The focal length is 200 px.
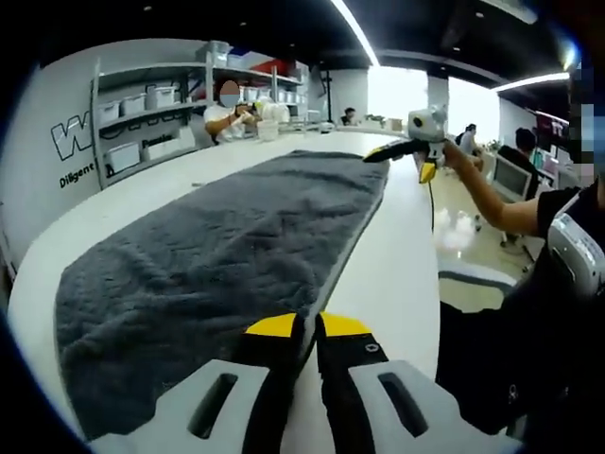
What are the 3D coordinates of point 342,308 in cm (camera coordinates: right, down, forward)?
(2.5, 5.7, 12.9)

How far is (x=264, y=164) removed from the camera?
49.5 cm

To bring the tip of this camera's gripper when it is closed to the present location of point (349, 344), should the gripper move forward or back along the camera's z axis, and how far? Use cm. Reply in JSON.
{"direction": "back", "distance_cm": 4.5}

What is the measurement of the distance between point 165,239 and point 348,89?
6263 millimetres

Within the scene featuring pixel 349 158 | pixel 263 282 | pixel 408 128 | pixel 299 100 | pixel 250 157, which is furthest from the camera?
pixel 299 100

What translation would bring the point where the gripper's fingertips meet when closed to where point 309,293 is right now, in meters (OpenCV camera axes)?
(0.005, -0.003, 0.011)

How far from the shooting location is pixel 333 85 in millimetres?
4916

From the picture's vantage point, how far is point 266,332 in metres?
0.09

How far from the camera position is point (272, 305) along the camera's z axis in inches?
4.92

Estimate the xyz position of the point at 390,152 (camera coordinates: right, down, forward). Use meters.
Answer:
(0.180, -0.157, 0.382)

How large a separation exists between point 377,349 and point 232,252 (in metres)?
0.15

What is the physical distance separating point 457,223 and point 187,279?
8.630 ft

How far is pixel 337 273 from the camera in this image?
156 millimetres

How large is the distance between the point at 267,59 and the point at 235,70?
1.98 meters

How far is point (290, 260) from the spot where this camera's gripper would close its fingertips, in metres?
0.05

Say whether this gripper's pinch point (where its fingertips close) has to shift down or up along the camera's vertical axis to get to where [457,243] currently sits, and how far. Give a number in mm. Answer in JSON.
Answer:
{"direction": "down", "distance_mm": 123}

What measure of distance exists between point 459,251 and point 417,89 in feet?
16.14

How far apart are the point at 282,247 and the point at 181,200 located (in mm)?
237

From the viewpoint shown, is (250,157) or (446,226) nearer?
(250,157)

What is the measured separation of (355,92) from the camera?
475.2 cm

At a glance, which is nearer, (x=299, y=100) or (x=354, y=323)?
(x=354, y=323)

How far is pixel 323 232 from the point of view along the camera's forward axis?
20.5cm

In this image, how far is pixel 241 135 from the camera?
1.40m

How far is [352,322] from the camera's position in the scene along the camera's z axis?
0.10 meters

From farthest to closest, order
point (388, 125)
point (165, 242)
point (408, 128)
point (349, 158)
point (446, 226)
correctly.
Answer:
1. point (388, 125)
2. point (446, 226)
3. point (349, 158)
4. point (408, 128)
5. point (165, 242)

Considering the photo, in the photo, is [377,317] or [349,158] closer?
[377,317]

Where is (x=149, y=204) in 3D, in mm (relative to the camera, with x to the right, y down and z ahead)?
(-313, -43, 310)
